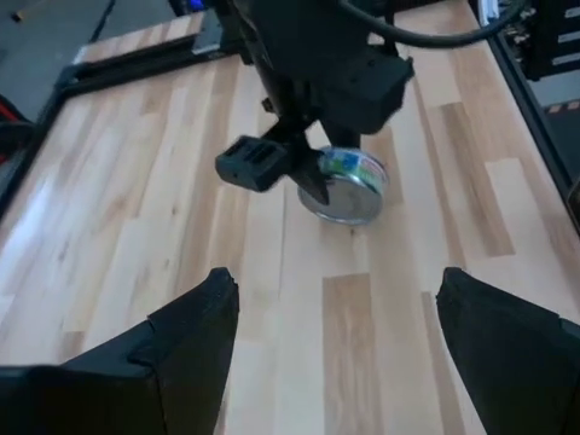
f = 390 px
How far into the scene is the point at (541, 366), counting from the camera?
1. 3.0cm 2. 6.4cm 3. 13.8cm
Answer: 2
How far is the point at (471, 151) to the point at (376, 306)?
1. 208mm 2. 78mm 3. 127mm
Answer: 1
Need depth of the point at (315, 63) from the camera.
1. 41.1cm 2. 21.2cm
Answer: 2
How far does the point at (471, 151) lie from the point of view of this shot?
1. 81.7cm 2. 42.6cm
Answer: 2
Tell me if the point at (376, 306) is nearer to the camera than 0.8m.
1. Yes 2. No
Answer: 1
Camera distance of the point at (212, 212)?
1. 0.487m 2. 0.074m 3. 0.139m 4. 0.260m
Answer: 1
